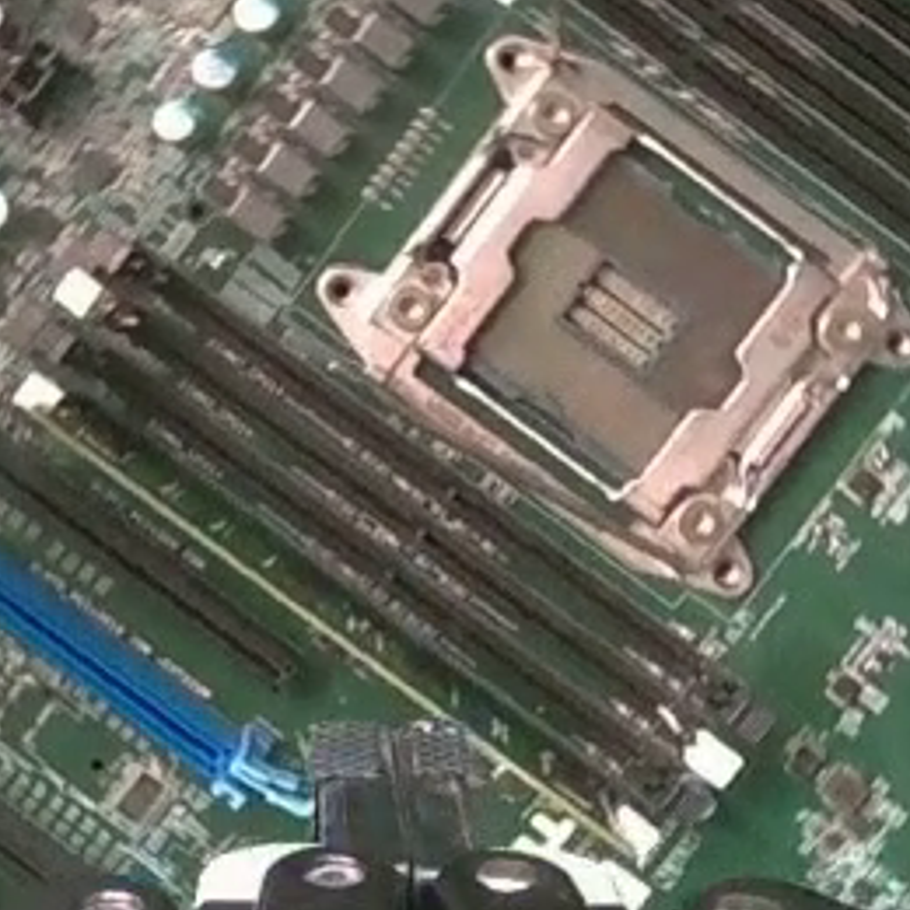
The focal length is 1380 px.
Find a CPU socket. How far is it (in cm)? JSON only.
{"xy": [614, 313], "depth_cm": 27.1}
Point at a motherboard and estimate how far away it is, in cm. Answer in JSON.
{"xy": [442, 267], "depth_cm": 27.1}
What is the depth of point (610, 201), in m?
0.269
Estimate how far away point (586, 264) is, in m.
0.270
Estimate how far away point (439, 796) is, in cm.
12.8
